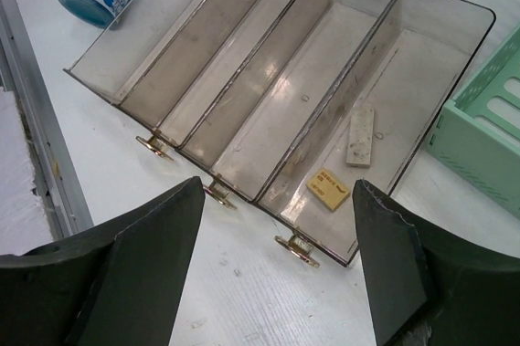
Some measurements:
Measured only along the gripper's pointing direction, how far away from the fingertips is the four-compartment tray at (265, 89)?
roughly 18.9 centimeters

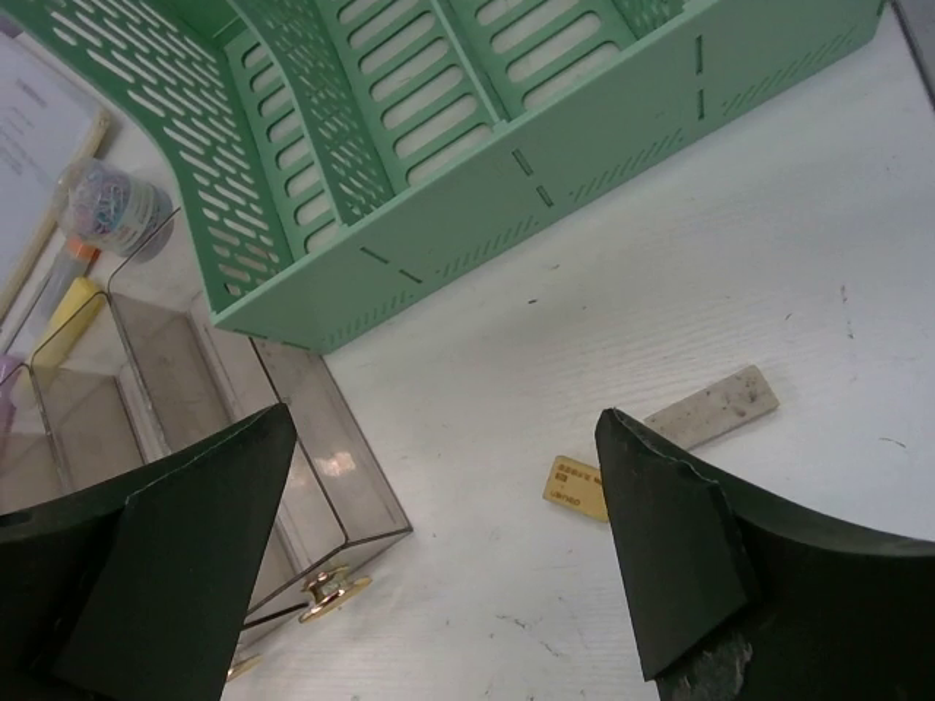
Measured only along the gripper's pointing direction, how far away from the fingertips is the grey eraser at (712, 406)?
roughly 6.4 centimeters

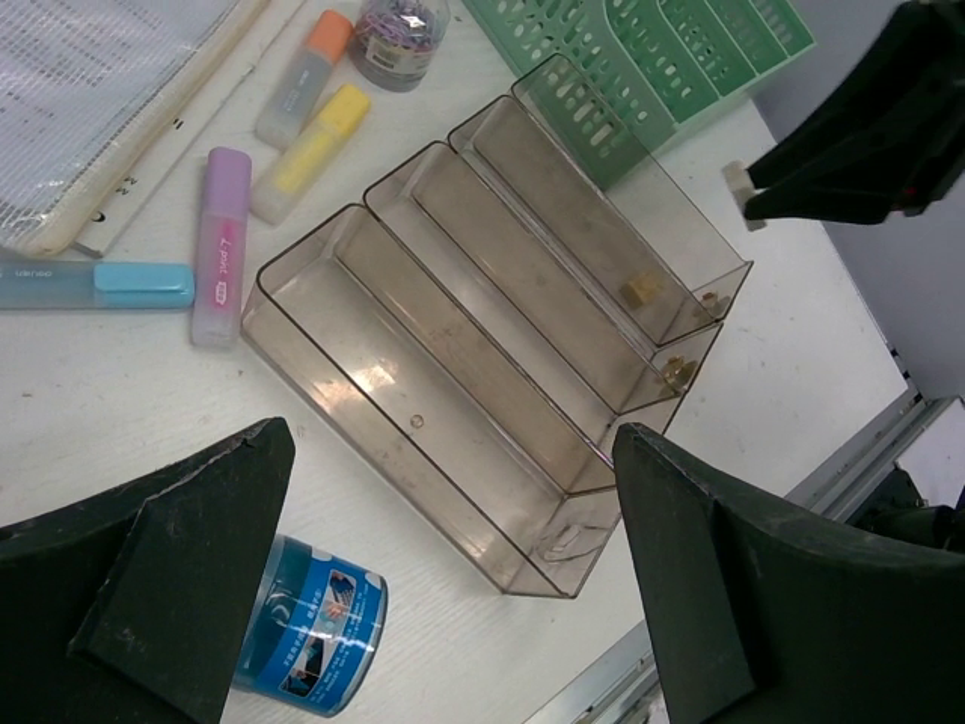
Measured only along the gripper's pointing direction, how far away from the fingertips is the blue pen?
roughly 13.1 centimeters

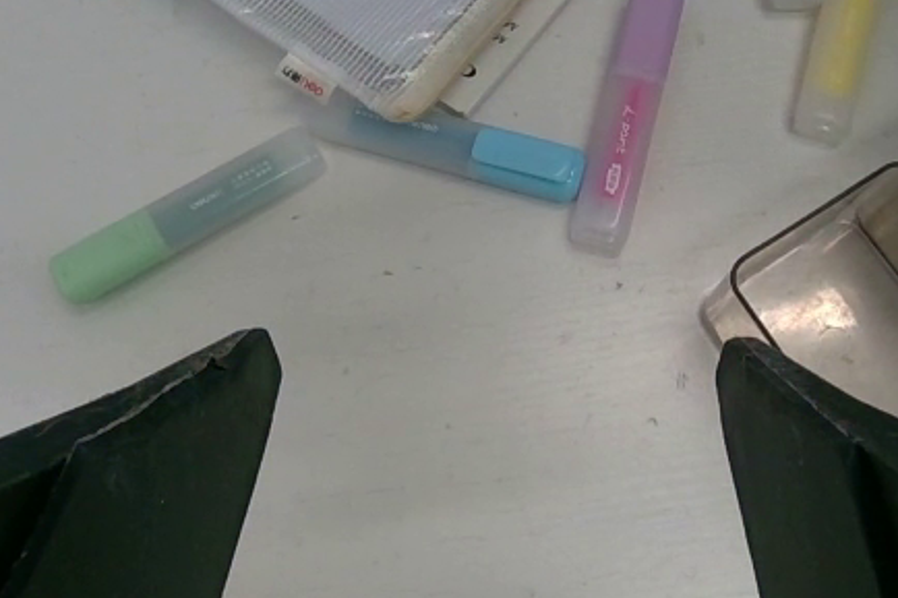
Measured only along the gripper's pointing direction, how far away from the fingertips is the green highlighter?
roughly 14.3 centimeters

